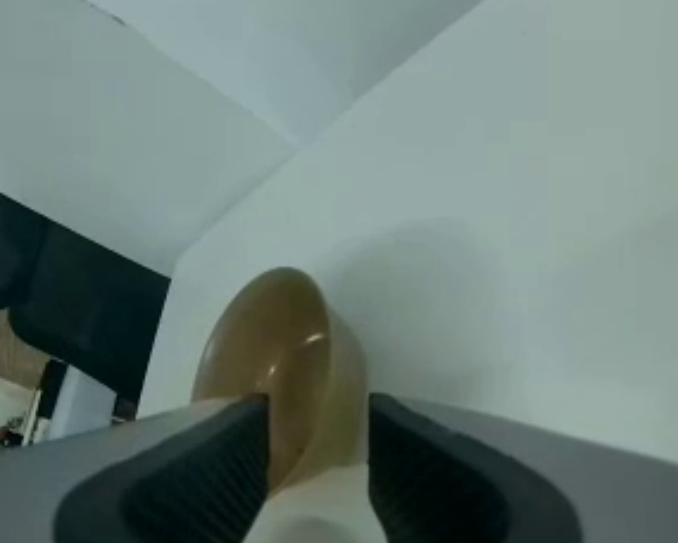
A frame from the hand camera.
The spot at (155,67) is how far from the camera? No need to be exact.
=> 271 mm
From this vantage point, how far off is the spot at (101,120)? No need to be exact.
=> 318 mm
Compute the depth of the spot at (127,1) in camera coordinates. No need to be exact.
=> 234 mm
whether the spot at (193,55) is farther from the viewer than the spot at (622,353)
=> yes
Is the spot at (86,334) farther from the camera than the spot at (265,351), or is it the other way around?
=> the spot at (86,334)
